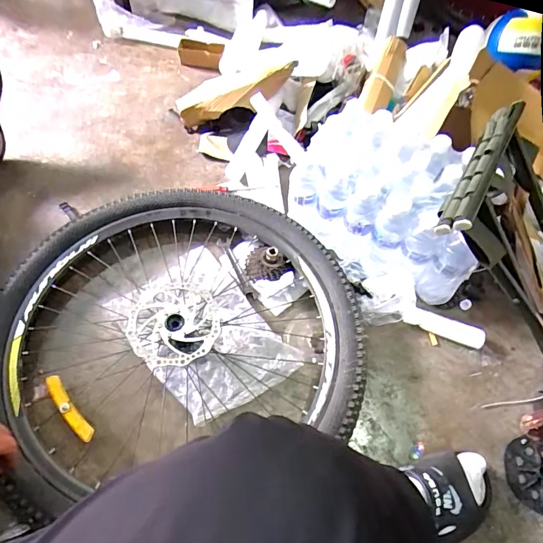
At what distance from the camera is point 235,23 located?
1.299 m

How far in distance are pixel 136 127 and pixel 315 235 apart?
579mm

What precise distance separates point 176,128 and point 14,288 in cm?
56.8

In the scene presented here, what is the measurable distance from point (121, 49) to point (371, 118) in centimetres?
77.2

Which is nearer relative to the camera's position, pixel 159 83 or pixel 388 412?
pixel 388 412

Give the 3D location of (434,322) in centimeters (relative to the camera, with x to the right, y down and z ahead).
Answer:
(32.1, 10.1, 81.7)

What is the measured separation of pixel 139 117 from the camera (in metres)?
1.079

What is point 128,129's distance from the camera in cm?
106.9

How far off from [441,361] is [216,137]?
0.751 metres

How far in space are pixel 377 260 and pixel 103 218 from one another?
568 millimetres

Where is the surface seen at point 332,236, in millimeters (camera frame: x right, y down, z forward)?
(130, -75, 885)

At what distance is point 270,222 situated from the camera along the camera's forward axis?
0.863 metres

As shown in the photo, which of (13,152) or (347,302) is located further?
(13,152)

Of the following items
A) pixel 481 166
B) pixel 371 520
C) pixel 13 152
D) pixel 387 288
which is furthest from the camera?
pixel 13 152

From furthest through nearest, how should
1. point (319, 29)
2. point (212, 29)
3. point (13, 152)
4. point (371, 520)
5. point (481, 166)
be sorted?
point (212, 29)
point (319, 29)
point (13, 152)
point (481, 166)
point (371, 520)

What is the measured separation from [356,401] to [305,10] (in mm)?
1275

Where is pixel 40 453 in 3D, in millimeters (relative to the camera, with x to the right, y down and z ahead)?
(-346, 272, 622)

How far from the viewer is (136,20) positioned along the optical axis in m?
1.197

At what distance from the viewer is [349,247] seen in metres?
0.916

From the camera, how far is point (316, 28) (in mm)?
1170

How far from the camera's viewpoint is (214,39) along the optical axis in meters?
1.254

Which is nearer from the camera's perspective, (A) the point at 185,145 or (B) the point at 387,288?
(B) the point at 387,288

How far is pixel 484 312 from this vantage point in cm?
88.0
